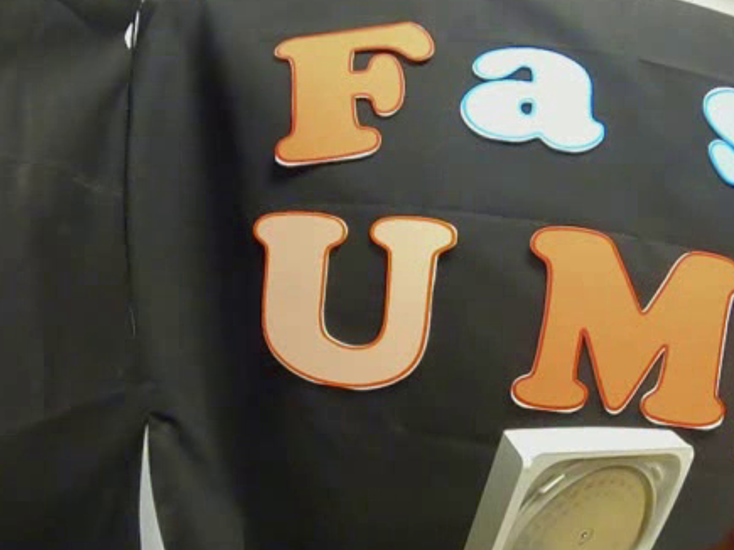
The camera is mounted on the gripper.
1. Out of pixel <181, 417> and pixel <566, 385>, which is closer in?
Pixel <566, 385>, by the look of it.
2. ok so pixel <652, 267> and pixel <485, 527>, which one is further away from the camera in this shot
Pixel <652, 267> sits farther back.
3. Is pixel <523, 356> less than 1000mm from the camera? (yes/no)
Yes.
